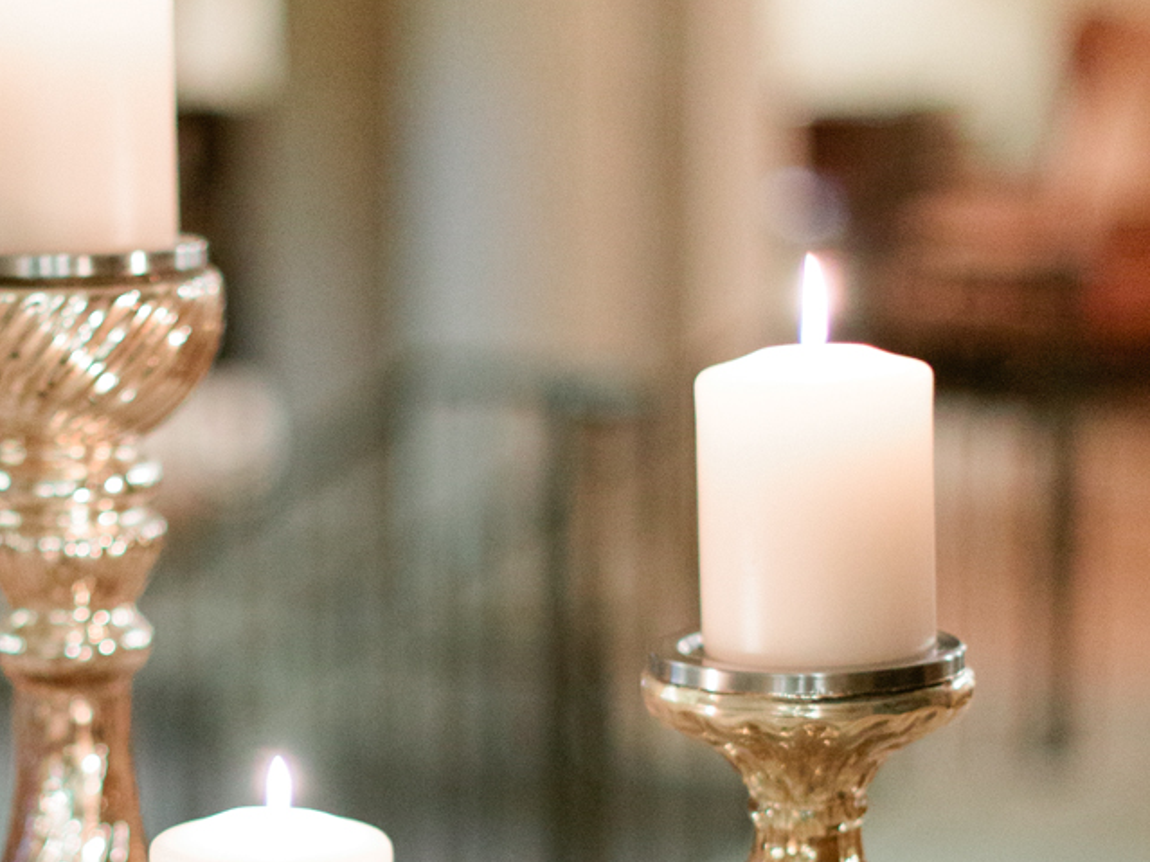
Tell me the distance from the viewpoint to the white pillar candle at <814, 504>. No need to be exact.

Roughly 1.3 m

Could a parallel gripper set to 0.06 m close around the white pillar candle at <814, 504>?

No

